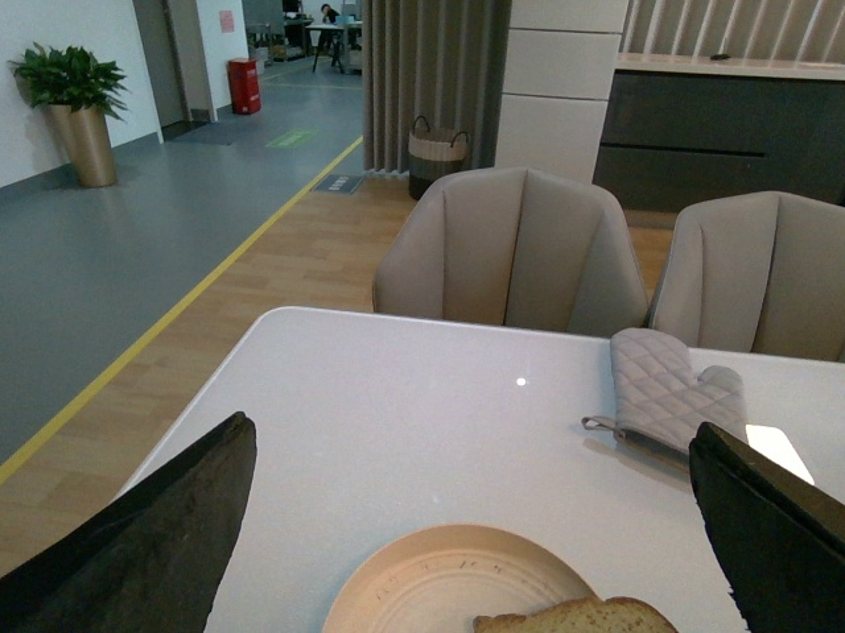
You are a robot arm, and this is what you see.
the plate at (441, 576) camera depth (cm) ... 43.5
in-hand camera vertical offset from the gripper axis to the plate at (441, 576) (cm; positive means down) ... 33.0
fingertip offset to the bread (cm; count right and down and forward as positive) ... 11.4, 31.4, 15.2
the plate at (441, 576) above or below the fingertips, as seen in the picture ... below
